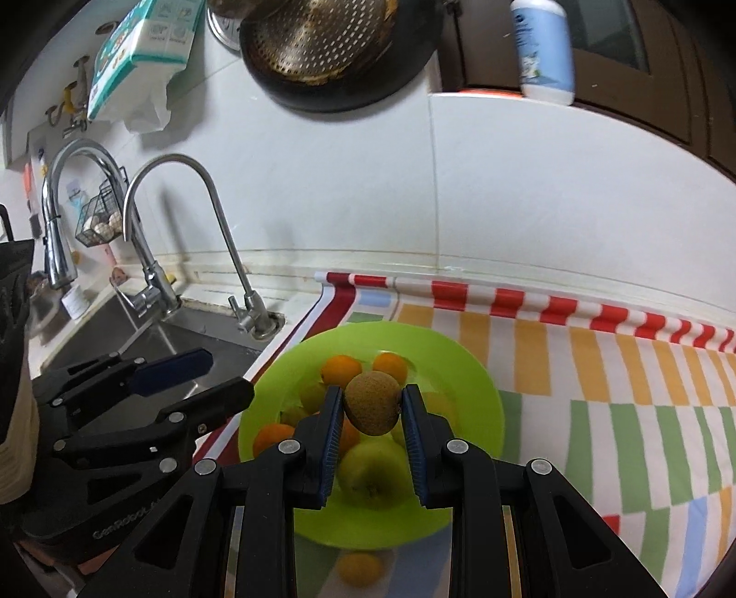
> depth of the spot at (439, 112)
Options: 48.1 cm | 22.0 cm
22.0 cm
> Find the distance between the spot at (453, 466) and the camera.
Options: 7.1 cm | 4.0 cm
7.1 cm
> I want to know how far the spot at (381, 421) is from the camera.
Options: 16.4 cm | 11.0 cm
11.0 cm
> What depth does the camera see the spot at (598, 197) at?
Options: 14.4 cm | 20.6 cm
20.6 cm
